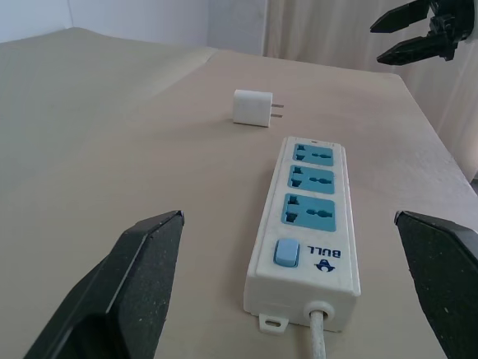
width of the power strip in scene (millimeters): 56
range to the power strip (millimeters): 188
